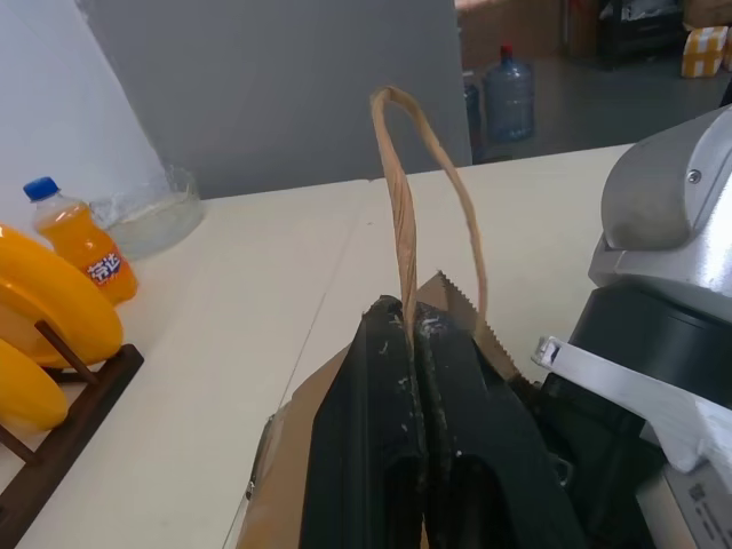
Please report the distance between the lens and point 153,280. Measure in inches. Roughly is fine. Estimated at 21 in.
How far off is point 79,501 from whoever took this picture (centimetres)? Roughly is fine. Depth: 32 cm.
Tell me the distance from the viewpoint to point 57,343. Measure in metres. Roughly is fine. Somewhere near 0.35 m.
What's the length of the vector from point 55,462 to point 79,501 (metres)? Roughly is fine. 0.04 m or so.
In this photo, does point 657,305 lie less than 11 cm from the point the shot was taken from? No.
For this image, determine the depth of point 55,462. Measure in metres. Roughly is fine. 0.33 m.
